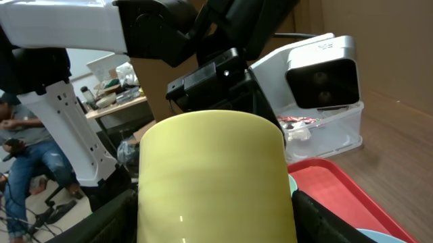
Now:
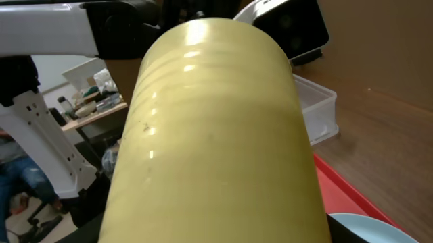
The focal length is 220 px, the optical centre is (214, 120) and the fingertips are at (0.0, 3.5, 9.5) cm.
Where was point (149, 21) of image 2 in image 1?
[180, 26]
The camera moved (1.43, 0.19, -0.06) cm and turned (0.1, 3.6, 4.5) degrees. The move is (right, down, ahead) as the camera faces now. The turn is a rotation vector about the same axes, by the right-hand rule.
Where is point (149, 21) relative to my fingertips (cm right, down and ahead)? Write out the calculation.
In image 1: (180, 26)
Lens distortion: too large to triangulate
Estimated depth ≈ 22.1 cm
Right of the camera ≈ -6.6 cm
Down from the camera ≈ -10.1 cm
Offset = (right, down, depth) − fingertips = (-6.6, -10.1, 22.1) − (0.0, 3.5, 9.5) = (-6.6, -13.6, 12.6) cm
Would closing now pinch that exact spot? no
